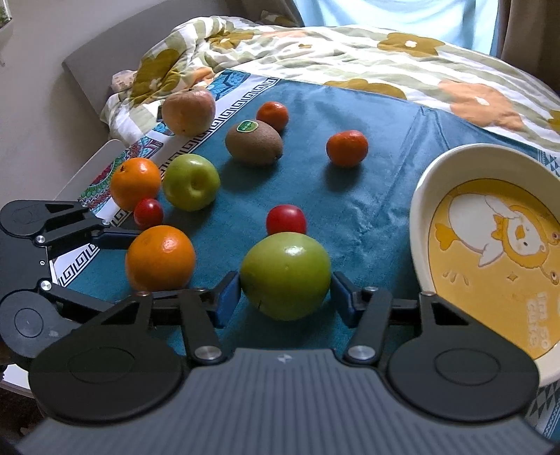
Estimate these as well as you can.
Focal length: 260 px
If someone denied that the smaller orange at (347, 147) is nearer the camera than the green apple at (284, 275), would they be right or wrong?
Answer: Right.
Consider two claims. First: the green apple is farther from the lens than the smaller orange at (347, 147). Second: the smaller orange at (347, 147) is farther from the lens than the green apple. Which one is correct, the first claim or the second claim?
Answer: The second claim.
